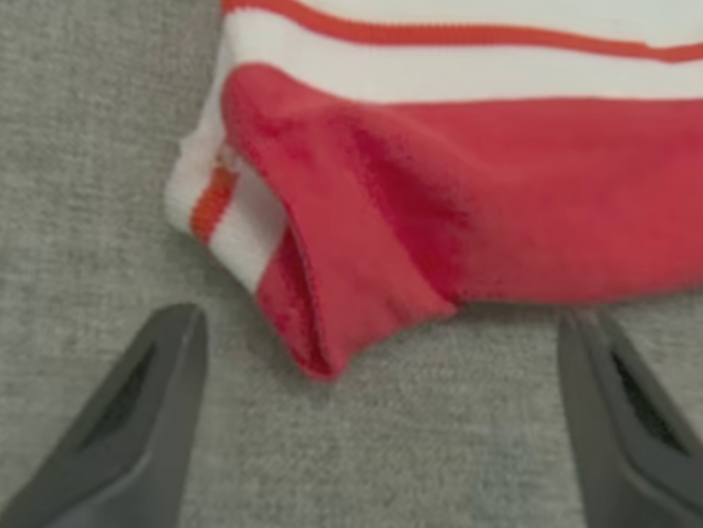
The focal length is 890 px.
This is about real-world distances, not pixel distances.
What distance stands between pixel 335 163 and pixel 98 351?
0.038 m

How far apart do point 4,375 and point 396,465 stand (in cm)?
5.1

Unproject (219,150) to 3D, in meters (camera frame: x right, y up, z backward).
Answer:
(-0.017, 0.015, -0.115)

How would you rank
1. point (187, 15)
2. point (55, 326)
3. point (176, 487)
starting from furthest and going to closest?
point (187, 15) > point (55, 326) > point (176, 487)

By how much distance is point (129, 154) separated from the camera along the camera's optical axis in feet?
0.407

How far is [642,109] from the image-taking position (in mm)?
142

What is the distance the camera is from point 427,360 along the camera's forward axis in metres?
0.125

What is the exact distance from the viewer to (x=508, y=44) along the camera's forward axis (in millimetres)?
138

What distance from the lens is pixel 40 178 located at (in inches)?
4.64

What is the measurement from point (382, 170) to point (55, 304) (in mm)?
45

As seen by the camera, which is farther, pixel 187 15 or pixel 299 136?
pixel 187 15

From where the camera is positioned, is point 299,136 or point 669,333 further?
point 669,333

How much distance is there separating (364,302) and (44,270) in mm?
41

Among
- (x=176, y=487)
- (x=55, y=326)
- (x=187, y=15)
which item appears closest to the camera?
(x=176, y=487)

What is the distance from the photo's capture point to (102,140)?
0.406ft

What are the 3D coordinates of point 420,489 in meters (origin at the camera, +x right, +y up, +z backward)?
(0.009, -0.030, -0.116)

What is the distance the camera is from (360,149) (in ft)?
0.375

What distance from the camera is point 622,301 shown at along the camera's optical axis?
144mm

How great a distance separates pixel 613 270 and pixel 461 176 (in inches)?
1.23

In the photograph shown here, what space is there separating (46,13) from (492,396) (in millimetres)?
86

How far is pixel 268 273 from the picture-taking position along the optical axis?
0.113 meters

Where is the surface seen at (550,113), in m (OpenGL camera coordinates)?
(0.030, 0.023, -0.133)

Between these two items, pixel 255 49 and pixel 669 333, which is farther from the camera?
pixel 669 333
